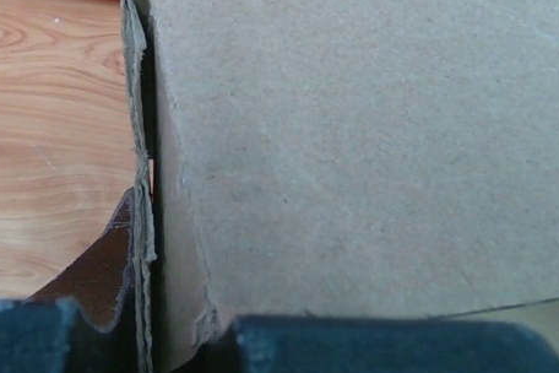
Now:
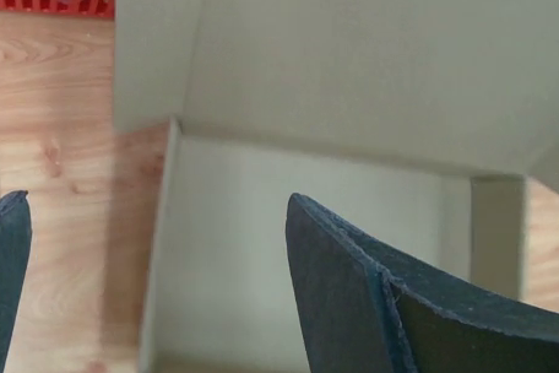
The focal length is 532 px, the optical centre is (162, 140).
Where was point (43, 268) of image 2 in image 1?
out of view
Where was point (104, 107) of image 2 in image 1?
[49, 130]
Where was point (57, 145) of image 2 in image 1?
out of view
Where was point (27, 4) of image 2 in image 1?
out of view
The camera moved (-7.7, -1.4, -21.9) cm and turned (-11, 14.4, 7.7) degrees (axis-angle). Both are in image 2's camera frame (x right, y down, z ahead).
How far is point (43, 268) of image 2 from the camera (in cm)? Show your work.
In image 1: out of view, so can't triangulate
Depth by eye ≈ 42.0 cm
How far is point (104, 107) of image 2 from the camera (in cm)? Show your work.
In image 1: (49, 130)
Lens distortion: small
Corrected for the turn = (49, 130) rotated by (11, -14.4, -7.7) degrees = (-114, 47)
Shift in x = -114 − 104 = -218 px
Pixels from centre = -114 − 162 = -276 px
Depth = (focal length × move right − pixels from centre × move ahead) ÷ shift = (532 × (-7.7) − (-276) × (-21.9)) ÷ (-218) = (-4096.4 − 6044.4) ÷ (-218) = -10140.8 ÷ (-218) = 46.5 cm
